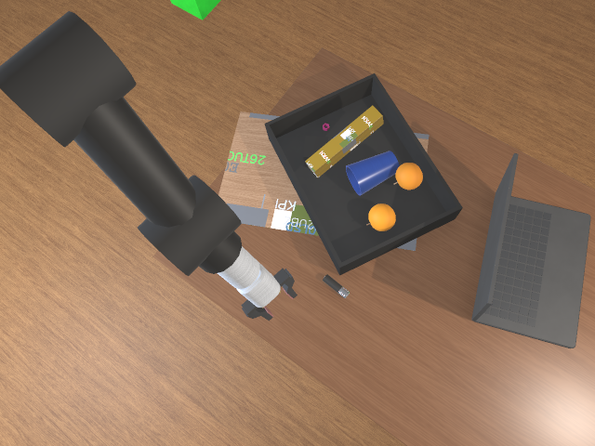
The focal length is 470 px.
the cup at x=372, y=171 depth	106.5 cm
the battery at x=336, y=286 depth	104.2 cm
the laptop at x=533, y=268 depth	102.3 cm
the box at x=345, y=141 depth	105.1 cm
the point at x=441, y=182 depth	104.3 cm
